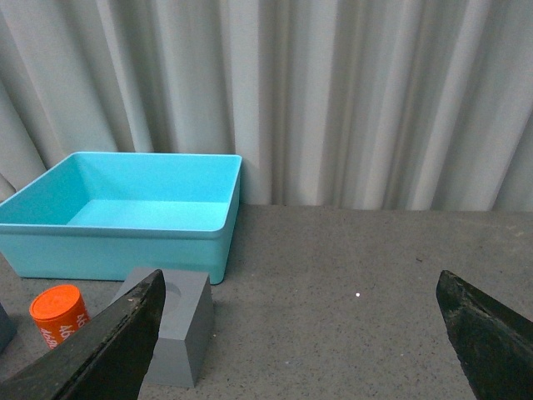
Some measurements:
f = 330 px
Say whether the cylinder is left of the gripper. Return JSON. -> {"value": true}
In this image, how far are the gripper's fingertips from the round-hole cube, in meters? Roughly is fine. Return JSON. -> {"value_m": 0.24}
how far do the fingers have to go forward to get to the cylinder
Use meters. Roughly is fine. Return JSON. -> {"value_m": 0.15}
